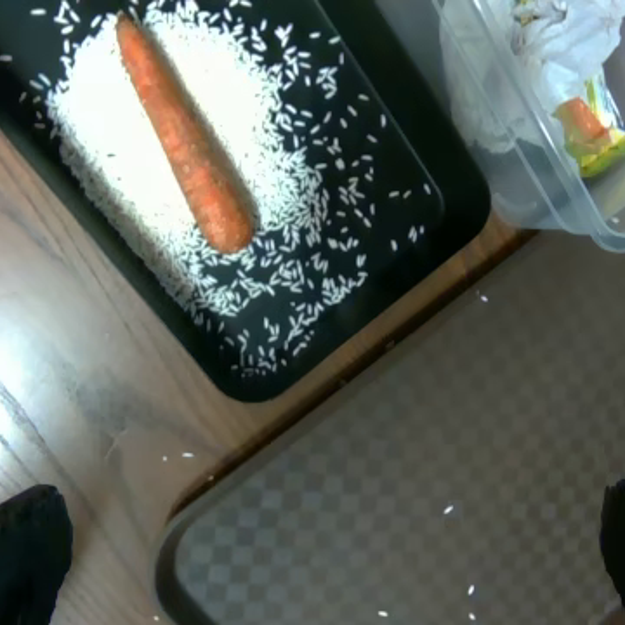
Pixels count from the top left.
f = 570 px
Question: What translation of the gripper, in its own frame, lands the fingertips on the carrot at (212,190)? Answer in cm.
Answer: left 6.1 / up 0.1 / forward 21.8

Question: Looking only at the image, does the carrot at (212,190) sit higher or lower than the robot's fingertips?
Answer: higher

